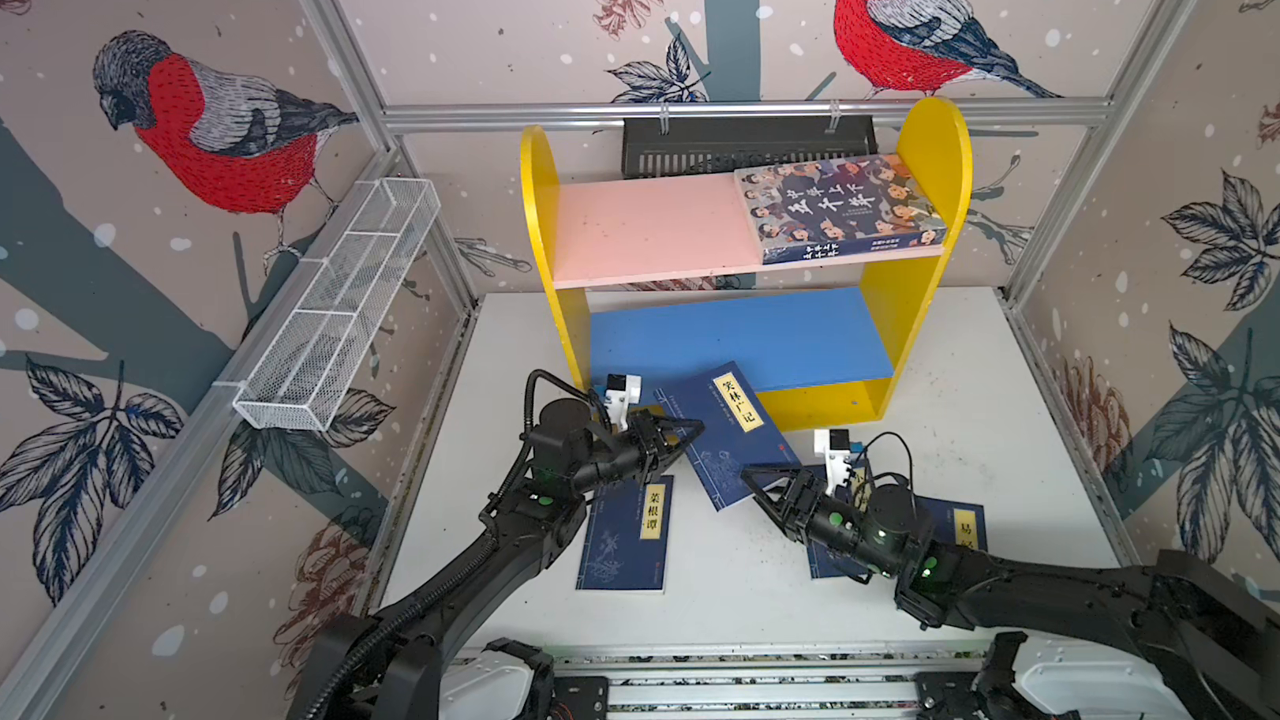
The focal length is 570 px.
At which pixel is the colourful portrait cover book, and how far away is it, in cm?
(851, 206), 73.4 cm
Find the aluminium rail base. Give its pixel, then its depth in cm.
(740, 717), 74.7 cm
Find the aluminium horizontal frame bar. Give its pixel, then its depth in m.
(402, 116), 0.919 m
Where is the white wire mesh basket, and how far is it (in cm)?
(305, 373), 71.5 cm
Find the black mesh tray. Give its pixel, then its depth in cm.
(689, 147), 96.2 cm
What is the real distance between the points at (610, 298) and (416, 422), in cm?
44.6
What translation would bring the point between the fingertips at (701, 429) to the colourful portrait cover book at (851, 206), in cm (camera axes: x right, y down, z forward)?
19.3, -29.2, -4.0
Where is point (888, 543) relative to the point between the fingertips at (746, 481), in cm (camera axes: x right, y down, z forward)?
14.1, 3.2, -14.3
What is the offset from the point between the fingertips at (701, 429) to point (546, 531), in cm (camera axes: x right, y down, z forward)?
-15.7, 7.9, -17.9
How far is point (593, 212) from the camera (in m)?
0.766
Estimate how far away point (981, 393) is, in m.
1.080
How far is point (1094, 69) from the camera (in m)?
0.901
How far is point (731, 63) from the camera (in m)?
0.919
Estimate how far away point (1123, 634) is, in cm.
46.0
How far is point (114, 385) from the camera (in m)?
0.550
